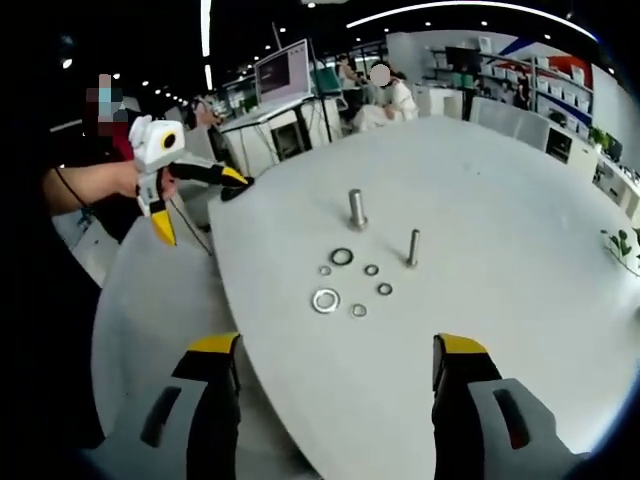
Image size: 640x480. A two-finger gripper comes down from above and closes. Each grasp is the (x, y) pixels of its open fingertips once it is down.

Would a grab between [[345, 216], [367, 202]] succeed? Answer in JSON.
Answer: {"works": true}

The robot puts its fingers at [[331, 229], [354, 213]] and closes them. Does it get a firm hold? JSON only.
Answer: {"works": false, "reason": "finger_hits_object"}

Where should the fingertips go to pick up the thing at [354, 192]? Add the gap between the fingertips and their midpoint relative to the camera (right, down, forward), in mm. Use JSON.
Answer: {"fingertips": [[342, 215], [371, 204]], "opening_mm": 49, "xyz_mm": [45, -54, 313]}

